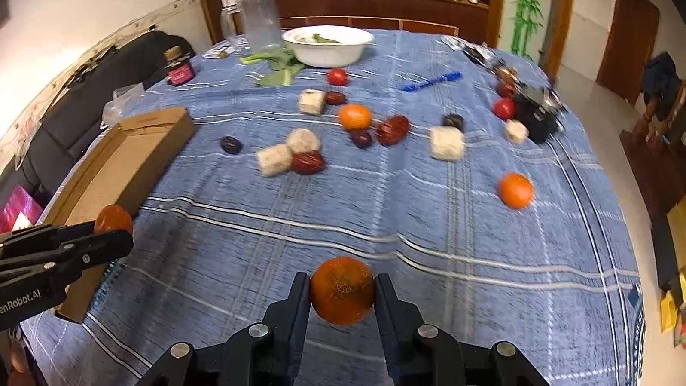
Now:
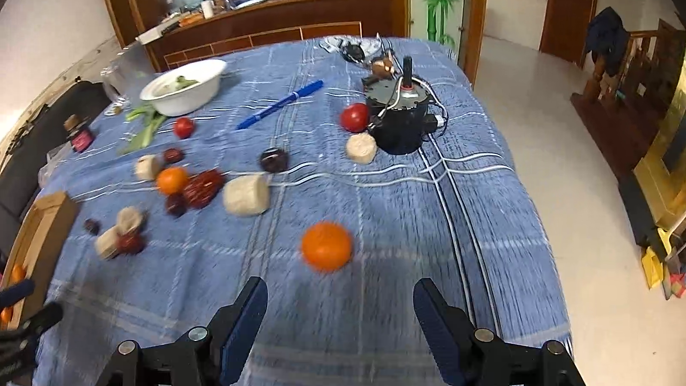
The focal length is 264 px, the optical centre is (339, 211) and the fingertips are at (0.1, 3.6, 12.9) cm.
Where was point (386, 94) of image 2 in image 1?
[537, 98]
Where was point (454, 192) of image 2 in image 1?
[577, 176]
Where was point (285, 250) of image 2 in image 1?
[481, 190]
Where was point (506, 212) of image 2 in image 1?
[605, 196]
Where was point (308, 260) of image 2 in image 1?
[502, 199]
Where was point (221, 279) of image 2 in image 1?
[432, 205]
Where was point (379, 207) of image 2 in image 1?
[535, 174]
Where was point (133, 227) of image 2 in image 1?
[313, 148]
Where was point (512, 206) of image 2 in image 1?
[608, 194]
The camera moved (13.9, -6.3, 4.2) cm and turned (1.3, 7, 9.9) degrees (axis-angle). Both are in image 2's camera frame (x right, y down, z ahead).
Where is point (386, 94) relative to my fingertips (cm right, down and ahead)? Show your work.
Match in image 1: (537, 98)
Lens distortion: too large to triangulate
Depth by eye ~ 21.6 cm
Right of the camera ~ 4.2 cm
Down from the camera ~ -10.4 cm
Offset = (right, down, depth) - fingertips = (4.2, -10.4, 21.6) - (0.1, 3.6, 12.9) = (4.1, -14.0, 8.7) cm
Would closing now pinch that exact spot? no
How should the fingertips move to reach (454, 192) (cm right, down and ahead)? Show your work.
Match in image 1: (577, 176)
Lens distortion: too large to triangulate
Depth by eye ~ 19.5 cm
Right of the camera ~ 9.1 cm
Down from the camera ~ -1.5 cm
Offset = (right, down, depth) - fingertips = (9.1, -1.5, 19.5) - (0.1, 3.6, 12.9) = (9.0, -5.1, 6.6) cm
Would closing now pinch that exact spot? no
